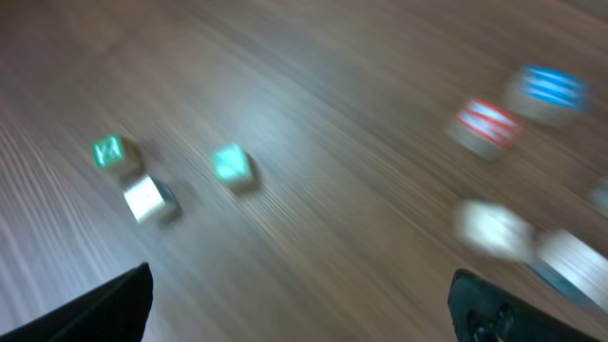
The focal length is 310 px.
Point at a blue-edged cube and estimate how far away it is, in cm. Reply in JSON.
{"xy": [545, 96], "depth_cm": 25.8}
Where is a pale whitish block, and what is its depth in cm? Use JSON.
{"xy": [495, 232], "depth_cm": 23.6}
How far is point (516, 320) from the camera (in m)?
0.066
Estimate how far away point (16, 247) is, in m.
0.323
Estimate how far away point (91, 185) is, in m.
0.330
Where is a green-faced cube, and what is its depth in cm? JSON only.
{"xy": [115, 148], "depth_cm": 30.3}
